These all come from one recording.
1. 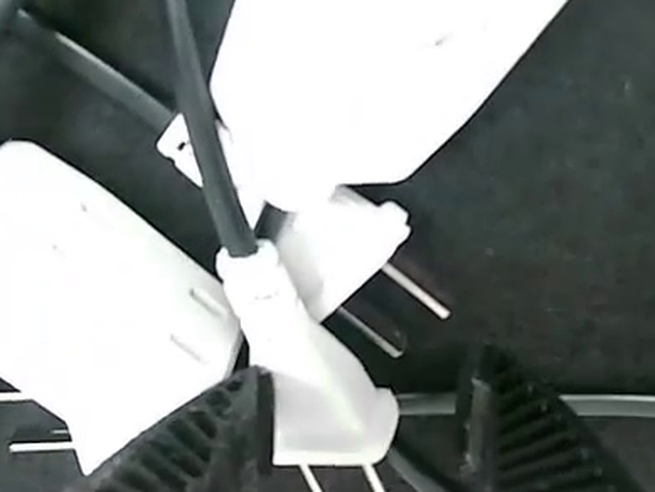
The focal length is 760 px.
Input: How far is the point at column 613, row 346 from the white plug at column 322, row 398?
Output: 5.5 centimeters.
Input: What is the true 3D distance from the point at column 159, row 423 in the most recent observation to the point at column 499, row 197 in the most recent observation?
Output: 6.4 centimeters.
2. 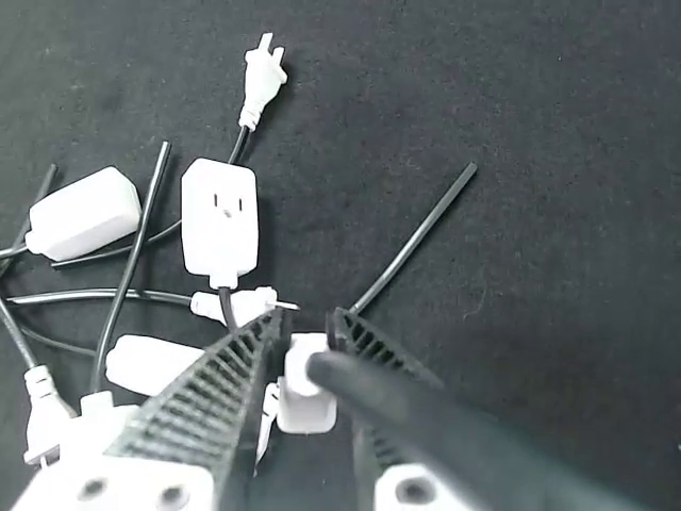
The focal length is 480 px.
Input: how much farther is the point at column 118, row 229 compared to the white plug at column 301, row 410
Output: 11.1 centimeters.
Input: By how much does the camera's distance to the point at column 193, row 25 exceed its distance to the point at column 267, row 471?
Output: 8.9 centimeters.
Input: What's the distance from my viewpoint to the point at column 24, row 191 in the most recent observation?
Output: 26.2 centimeters.
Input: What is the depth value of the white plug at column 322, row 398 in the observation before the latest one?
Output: 12.5 centimeters.
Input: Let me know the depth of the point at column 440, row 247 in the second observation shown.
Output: 20.9 centimeters.
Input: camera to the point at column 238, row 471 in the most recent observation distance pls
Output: 8.4 centimeters.
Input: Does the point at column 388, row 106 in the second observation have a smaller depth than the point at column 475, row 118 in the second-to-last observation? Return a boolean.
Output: False
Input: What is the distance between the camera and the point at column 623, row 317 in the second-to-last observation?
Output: 13.5 centimeters.
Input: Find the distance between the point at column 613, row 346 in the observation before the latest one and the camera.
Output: 13.8 centimeters.
